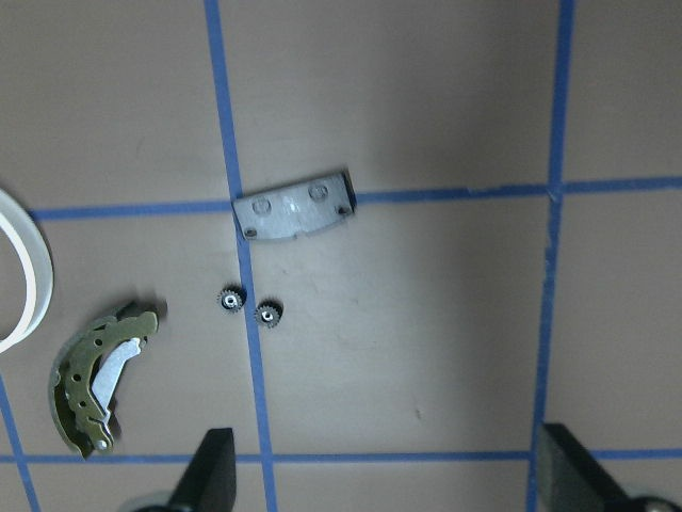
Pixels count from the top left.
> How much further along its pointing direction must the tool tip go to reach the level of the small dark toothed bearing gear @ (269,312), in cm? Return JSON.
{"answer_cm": 24.0}
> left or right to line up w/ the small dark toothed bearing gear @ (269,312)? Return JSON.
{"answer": "left"}
